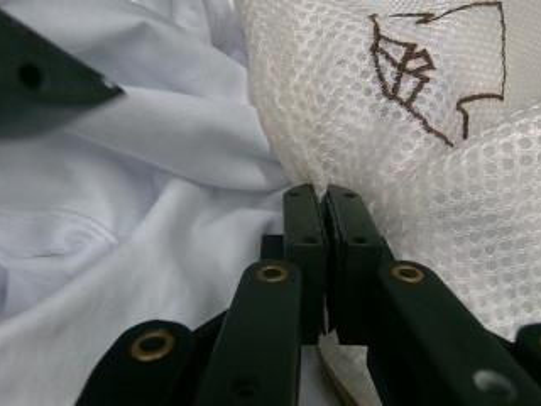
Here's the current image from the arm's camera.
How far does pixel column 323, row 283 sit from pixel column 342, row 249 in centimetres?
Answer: 0.9 centimeters
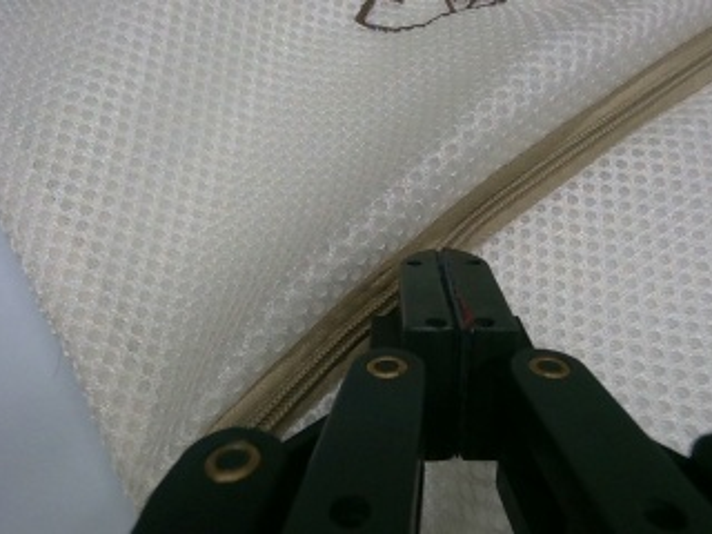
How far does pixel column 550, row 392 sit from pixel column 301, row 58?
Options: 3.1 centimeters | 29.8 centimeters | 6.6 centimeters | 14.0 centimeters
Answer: 14.0 centimeters
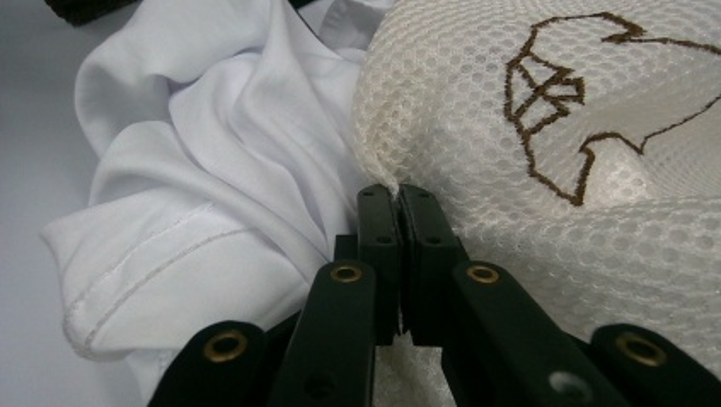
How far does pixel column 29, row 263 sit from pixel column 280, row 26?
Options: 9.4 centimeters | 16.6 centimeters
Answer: 16.6 centimeters
